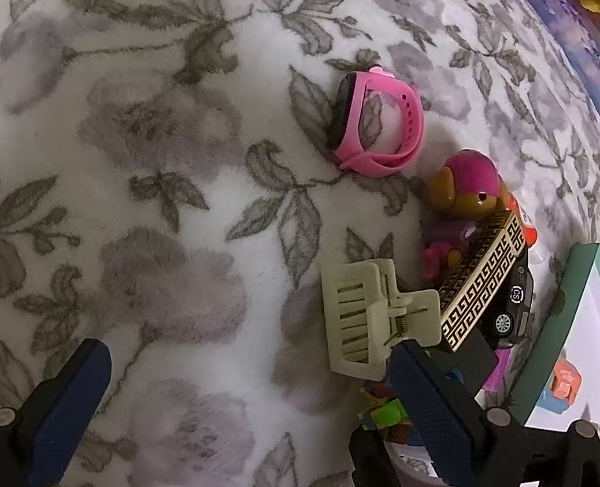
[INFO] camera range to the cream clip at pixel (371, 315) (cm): 13.7
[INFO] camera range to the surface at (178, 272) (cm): 14.4
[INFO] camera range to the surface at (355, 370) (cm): 14.7
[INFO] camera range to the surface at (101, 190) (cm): 13.4
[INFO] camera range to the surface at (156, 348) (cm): 13.8
